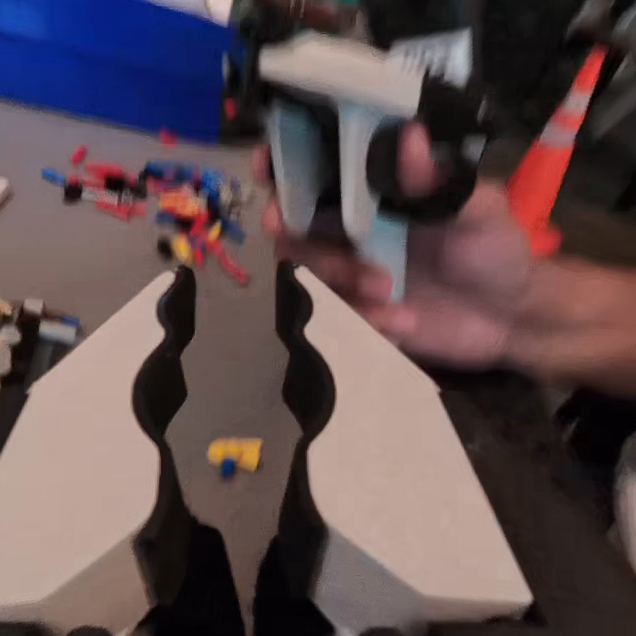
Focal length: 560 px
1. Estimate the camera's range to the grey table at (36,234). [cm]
30.7 cm
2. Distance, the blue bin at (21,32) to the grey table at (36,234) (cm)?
17.3 cm
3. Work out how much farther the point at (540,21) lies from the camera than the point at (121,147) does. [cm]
72.3 cm
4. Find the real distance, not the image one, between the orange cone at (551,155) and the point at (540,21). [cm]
102.0 cm
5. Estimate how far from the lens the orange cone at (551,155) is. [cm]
209.4 cm
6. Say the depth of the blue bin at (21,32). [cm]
37.6 cm
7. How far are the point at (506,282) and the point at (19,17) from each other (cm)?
36.1 cm
